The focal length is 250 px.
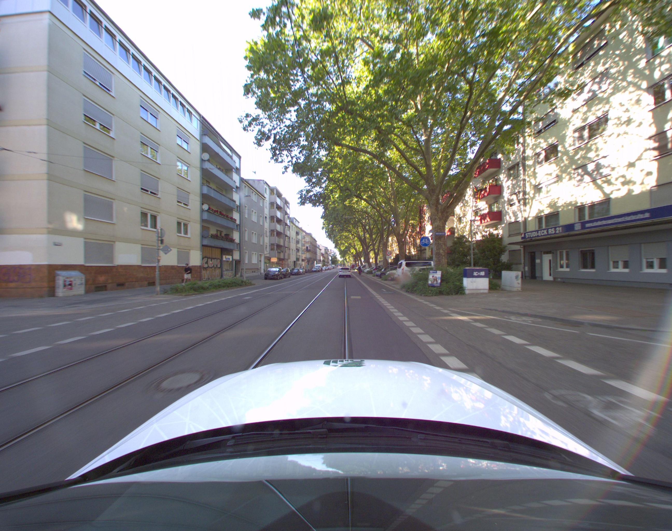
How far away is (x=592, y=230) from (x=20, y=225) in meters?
31.9

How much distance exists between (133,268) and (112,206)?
4261 millimetres

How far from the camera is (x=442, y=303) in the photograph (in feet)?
34.0

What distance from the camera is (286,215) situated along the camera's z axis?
65912 millimetres

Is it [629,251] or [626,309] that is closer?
[626,309]

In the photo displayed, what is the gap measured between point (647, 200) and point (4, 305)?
32381mm

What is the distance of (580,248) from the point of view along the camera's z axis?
1798cm

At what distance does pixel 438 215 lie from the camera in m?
16.2

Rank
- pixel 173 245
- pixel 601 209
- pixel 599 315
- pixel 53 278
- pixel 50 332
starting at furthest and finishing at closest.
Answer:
pixel 173 245
pixel 601 209
pixel 53 278
pixel 599 315
pixel 50 332

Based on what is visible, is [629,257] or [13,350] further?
[629,257]

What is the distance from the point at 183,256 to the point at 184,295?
11068 millimetres

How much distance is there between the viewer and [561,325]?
6.69 m

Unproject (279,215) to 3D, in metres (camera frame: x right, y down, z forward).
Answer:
(-12.94, -10.22, 53.48)

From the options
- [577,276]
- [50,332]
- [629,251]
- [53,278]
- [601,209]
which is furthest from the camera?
[577,276]

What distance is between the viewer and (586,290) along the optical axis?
13.0 metres

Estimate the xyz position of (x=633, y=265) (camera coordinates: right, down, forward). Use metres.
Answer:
(17.04, 0.10, 14.63)

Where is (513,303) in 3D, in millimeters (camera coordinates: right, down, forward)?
(6907, 1539, 10021)

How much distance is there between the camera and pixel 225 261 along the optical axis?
32.8 m

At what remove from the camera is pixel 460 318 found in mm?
7432

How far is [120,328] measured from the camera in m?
6.56

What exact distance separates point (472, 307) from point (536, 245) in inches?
697

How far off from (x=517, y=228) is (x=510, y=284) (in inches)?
568
